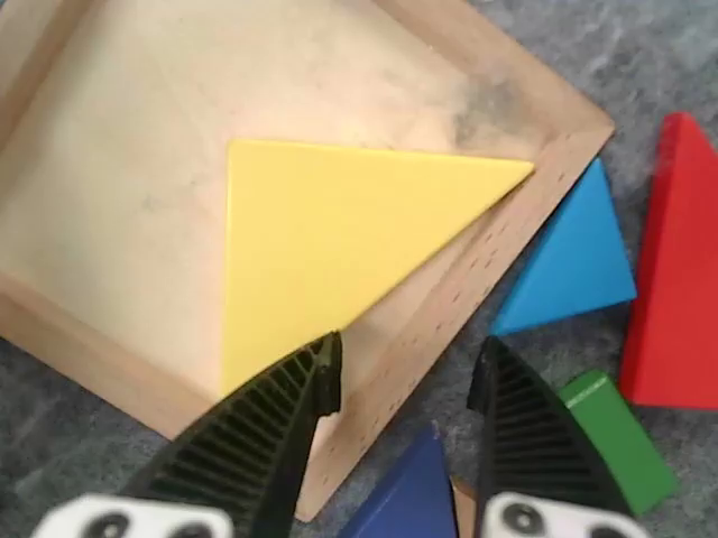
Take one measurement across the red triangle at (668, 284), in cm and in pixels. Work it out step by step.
Physical size ≈ 6.6 cm
Edge pixels: (668, 117), (668, 406)
Apparent size = 406 - 117 = 289 px
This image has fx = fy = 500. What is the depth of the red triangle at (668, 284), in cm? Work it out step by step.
Depth = focal length × physical size / apparent size = 500 × 6.6 / 289 = 11.4 cm
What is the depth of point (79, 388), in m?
0.126
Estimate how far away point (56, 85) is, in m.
0.115
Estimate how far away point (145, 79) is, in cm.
11.5
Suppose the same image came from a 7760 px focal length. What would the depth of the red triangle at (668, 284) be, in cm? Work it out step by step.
Depth = focal length × physical size / apparent size = 7760 × 6.6 / 289 = 177.2 cm
